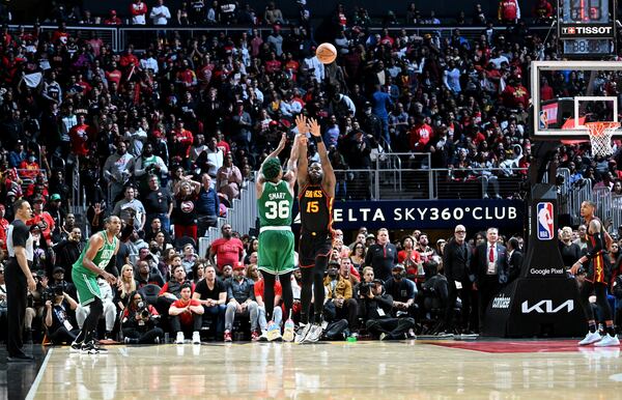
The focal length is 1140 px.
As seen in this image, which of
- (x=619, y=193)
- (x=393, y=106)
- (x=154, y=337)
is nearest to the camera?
(x=154, y=337)

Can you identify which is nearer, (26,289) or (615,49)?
(26,289)

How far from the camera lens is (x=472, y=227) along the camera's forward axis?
968 inches

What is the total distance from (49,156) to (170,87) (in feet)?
13.4

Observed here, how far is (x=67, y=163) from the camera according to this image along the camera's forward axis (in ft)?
78.2

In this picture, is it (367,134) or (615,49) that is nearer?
(615,49)

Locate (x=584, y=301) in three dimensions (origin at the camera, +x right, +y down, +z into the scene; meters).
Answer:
(3.76, 1.39, 15.67)

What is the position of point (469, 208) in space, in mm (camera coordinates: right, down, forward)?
(3395, 189, 24469)

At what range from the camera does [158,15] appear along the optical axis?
104 ft

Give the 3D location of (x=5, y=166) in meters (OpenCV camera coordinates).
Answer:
(-6.08, -0.67, 22.67)

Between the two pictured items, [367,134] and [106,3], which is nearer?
[367,134]

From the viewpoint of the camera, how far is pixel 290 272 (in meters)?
15.3

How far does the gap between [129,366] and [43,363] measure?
4.26ft

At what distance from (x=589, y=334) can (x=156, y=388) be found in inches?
315

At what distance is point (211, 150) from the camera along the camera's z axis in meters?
24.5

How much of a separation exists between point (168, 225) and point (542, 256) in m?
7.85

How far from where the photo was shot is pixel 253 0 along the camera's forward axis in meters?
35.0

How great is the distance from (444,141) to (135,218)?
8.48 metres

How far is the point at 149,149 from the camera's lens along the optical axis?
23.2 metres

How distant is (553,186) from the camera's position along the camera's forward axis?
703 inches

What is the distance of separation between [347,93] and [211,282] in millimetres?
12666

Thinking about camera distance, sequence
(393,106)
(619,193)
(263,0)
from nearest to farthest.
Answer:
(619,193) → (393,106) → (263,0)

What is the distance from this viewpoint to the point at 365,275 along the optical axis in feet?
62.0
